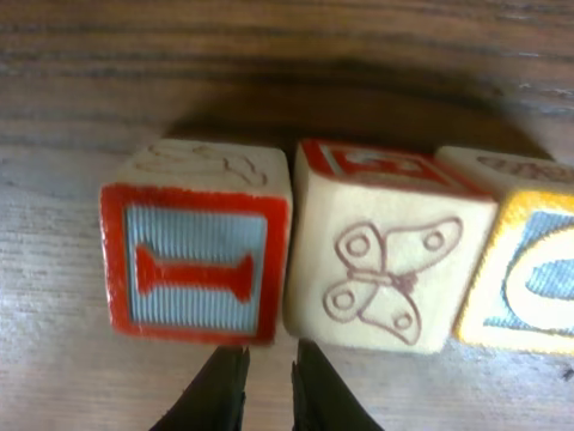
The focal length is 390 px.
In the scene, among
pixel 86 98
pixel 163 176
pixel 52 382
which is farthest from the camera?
pixel 52 382

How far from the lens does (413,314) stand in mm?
68

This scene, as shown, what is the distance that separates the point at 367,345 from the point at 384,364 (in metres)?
0.048

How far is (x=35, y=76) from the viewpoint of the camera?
0.078 meters

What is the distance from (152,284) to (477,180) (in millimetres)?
57

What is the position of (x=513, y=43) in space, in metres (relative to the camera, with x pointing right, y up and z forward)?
(0.046, 0.035, 0.080)

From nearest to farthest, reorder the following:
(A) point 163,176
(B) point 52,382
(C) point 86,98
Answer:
(A) point 163,176, (C) point 86,98, (B) point 52,382

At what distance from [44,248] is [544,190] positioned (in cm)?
10.6

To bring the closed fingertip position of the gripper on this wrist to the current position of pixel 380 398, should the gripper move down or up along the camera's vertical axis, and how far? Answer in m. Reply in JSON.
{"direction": "down", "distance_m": 0.020}

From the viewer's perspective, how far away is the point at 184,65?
78 mm

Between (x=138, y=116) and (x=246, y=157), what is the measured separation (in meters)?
0.028

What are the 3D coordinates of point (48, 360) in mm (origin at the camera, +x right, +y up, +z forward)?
(-68, -42, 107)

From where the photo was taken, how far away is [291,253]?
65mm

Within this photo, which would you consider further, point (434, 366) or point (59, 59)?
point (434, 366)

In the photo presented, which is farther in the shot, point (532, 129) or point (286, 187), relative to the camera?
point (532, 129)

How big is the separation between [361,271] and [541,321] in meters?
0.035

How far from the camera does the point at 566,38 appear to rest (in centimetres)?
8.0

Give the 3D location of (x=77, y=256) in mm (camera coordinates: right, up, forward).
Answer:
(-53, -10, 94)

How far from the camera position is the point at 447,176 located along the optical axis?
0.070 meters

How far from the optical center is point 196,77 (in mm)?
80

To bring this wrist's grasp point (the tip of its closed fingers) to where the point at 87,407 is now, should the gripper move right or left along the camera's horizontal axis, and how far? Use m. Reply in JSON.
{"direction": "left", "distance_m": 0.056}

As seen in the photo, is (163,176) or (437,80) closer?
(163,176)

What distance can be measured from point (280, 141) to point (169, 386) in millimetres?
79

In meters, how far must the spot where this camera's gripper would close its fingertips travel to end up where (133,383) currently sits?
0.046

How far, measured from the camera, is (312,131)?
3.35 inches

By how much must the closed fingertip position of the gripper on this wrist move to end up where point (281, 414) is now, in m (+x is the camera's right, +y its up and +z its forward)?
(0.003, -0.027, 0.024)

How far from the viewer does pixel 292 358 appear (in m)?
0.110
